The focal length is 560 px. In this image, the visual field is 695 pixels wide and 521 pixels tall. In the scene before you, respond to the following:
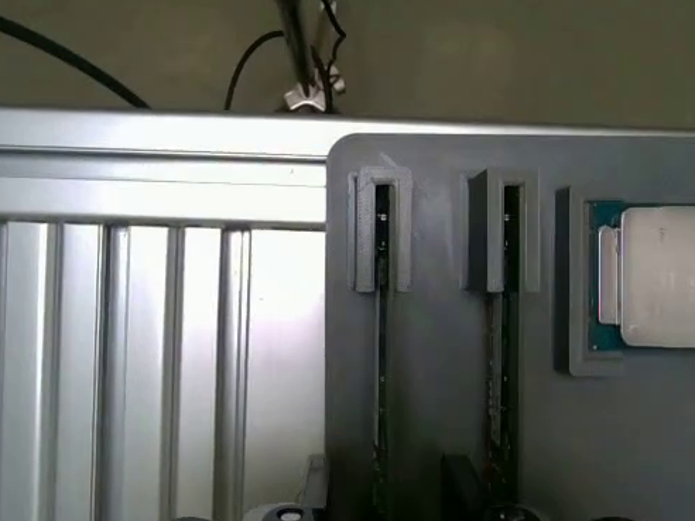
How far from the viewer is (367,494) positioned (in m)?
0.171

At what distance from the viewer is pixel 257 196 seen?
0.605 ft

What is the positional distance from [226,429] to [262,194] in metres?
0.080

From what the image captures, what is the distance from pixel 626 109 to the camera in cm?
106.2

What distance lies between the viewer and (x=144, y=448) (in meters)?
0.184

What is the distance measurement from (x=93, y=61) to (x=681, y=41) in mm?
1127

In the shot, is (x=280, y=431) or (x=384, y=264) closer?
(x=384, y=264)

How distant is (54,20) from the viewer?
1042 millimetres

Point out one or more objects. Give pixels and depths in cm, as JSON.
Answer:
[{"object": "processor", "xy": [674, 276], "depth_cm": 16.4}, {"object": "grey holder tray", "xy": [685, 484], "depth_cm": 17.7}, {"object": "ram", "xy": [502, 328], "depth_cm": 16.3}]

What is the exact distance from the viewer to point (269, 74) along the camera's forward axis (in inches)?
40.96

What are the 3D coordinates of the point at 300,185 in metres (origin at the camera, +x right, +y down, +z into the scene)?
(-0.016, -0.025, 0.185)

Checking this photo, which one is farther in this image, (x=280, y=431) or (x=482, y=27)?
(x=482, y=27)

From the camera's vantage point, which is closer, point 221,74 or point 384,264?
point 384,264

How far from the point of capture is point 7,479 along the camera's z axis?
182 millimetres

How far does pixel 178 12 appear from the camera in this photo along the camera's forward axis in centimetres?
104.6

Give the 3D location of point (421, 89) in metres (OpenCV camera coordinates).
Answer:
(0.140, -0.323, 1.053)

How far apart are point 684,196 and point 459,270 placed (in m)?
0.076

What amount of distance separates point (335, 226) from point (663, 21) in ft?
3.872
